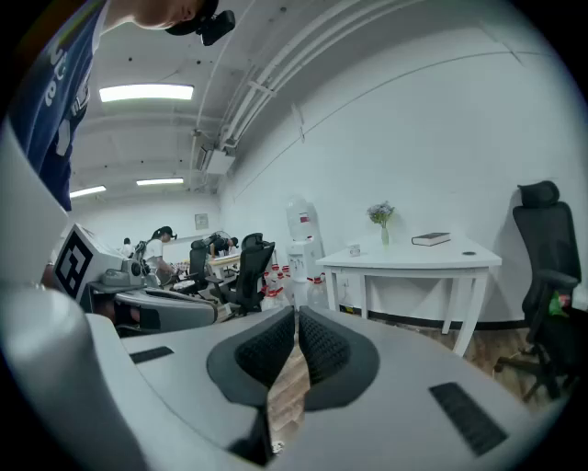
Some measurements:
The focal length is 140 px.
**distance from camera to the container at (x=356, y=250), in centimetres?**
Close to 83.7 cm.

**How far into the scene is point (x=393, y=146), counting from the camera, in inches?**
Close to 35.8 in.

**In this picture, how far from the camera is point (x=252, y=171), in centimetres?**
Looks like 272.2 cm.

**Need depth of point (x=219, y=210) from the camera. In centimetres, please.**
500.3 cm.

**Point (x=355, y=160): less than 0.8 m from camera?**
nope

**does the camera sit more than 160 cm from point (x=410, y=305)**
nope

